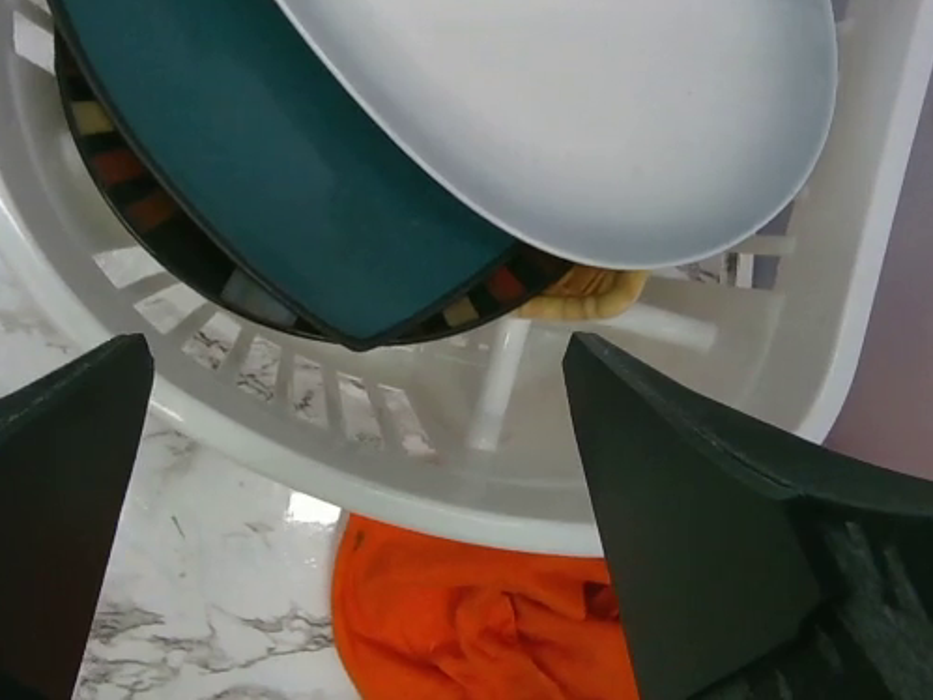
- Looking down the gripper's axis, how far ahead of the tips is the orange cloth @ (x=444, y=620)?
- roughly 0.015 meters
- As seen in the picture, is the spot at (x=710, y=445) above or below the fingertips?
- below
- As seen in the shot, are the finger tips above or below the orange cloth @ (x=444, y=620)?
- above
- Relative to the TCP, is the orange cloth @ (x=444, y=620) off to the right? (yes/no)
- yes
